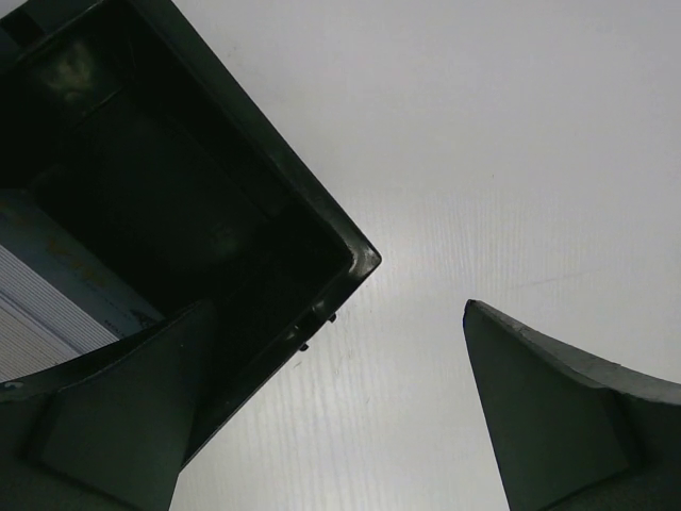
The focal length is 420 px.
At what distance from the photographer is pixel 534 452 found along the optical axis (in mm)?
96

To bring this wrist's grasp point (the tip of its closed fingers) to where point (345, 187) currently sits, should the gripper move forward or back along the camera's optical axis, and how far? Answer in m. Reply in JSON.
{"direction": "forward", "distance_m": 0.077}

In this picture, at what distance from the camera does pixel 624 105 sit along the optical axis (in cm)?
29.8

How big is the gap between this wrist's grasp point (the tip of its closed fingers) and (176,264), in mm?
89

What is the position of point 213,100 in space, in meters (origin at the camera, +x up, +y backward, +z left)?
(0.050, -0.128, 0.040)

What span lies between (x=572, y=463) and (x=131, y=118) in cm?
20.4

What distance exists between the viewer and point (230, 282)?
7.98 inches

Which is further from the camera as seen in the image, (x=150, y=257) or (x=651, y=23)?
(x=651, y=23)

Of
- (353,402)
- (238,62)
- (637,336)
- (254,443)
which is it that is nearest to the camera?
(238,62)

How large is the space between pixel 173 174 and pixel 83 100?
46 millimetres

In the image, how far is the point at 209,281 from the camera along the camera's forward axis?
0.655 ft

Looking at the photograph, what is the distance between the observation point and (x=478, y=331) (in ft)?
0.44

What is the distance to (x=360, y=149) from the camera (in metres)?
0.23

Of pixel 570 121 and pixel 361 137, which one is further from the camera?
pixel 570 121

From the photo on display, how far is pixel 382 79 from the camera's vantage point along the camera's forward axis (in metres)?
0.23

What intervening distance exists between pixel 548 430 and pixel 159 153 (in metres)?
0.19

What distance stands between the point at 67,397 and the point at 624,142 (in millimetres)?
361

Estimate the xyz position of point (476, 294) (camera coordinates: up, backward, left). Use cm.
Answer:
(-2.1, -26.8, -8.5)

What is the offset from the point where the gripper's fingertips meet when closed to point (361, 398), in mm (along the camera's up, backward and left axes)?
(-63, -96, -12)

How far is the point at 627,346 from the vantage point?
33.3cm

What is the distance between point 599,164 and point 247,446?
0.30 metres

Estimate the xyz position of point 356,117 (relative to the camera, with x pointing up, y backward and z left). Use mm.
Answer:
(77, -223, -7)

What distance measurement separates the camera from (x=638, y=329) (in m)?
0.34

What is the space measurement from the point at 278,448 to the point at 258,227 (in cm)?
12.3

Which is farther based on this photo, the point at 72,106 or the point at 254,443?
the point at 254,443

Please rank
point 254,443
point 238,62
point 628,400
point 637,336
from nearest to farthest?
point 628,400, point 238,62, point 254,443, point 637,336

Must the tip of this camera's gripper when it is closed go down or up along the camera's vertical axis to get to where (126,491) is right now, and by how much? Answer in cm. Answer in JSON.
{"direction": "down", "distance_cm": 3.2}
